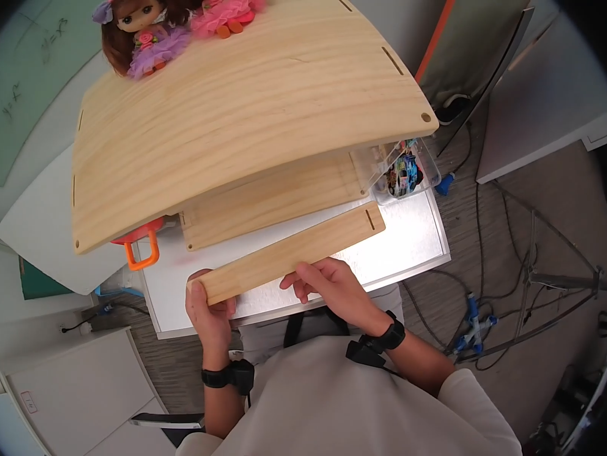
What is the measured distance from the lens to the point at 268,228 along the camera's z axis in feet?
1.233

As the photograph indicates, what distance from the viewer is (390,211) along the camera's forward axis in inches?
14.60

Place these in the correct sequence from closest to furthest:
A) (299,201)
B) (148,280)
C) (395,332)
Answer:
(395,332), (299,201), (148,280)

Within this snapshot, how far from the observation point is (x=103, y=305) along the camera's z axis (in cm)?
97.5

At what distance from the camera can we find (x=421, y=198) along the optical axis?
0.370 meters

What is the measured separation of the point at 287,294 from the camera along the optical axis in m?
0.369

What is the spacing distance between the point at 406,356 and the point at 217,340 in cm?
28.8

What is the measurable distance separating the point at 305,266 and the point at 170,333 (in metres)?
0.315

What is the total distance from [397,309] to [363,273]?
9.14 inches

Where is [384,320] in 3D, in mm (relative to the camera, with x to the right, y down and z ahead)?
(117, 128, 298)

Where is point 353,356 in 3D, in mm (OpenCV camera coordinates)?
(76, 184, 296)

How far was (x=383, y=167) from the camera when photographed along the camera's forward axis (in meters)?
0.334

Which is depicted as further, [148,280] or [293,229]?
[148,280]

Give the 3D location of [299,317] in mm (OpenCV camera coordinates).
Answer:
(-7, 204, 505)

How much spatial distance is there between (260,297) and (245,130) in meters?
0.293

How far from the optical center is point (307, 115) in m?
0.136

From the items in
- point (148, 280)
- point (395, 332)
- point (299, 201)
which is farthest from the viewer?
point (148, 280)

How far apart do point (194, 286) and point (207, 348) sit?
0.355 ft

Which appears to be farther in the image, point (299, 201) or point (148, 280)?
point (148, 280)

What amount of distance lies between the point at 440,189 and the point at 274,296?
991mm

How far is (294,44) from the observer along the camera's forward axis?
0.465ft

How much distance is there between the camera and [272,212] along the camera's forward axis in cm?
37.1

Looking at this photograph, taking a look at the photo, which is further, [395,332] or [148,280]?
[148,280]
